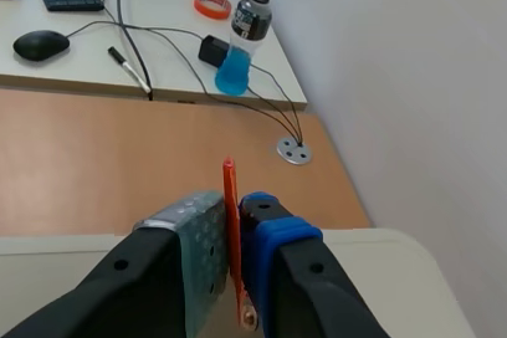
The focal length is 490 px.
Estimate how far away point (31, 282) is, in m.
0.404
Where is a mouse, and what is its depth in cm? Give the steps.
Position in the image: (37, 46)
Edges: (14, 45), (68, 45)
Span in the image = 68 - 14 = 54 px
Physical span ~ 9.3 cm
Depth = focal length * physical span / span in the image = 490 * 9.3 / 54 = 84.4 cm
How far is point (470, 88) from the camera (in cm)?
69.2
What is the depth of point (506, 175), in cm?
64.5
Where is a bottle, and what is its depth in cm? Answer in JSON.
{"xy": [252, 16], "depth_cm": 87.0}
